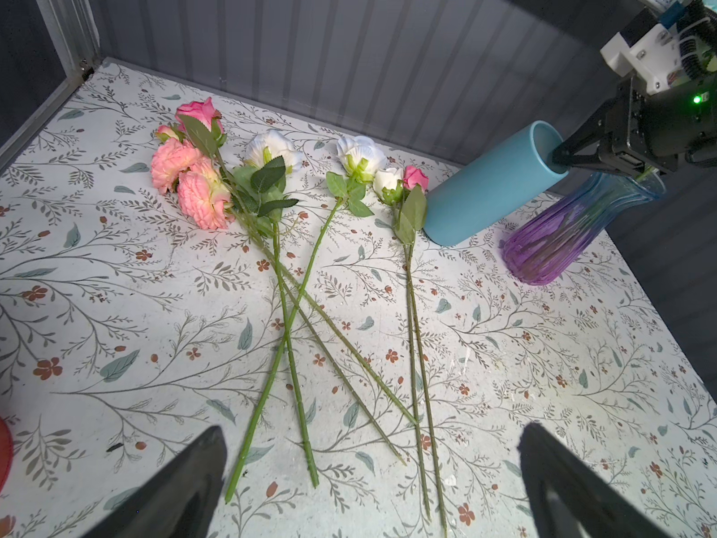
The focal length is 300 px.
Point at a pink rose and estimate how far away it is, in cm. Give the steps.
Location: (173, 158)
Edges: (152, 181), (190, 143)
Span in pixels = sqrt((190 - 152)^2 + (181 - 143)^2) = 54 px
Physical span: about 6.3 cm
Depth = focal length * physical span / span in pixels = 300 * 6.3 / 54 = 35.0 cm
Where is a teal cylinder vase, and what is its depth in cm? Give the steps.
Location: (514, 172)
Edges: (476, 159), (511, 212)
Span in pixels = sqrt((511 - 476)^2 + (212 - 159)^2) = 64 px
Physical span: about 8.6 cm
Depth = focal length * physical span / span in pixels = 300 * 8.6 / 64 = 40.3 cm
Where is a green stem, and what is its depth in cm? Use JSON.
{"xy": [281, 284], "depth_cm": 35.6}
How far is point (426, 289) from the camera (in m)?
0.464
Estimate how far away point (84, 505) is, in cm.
22.7
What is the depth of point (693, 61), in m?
0.277
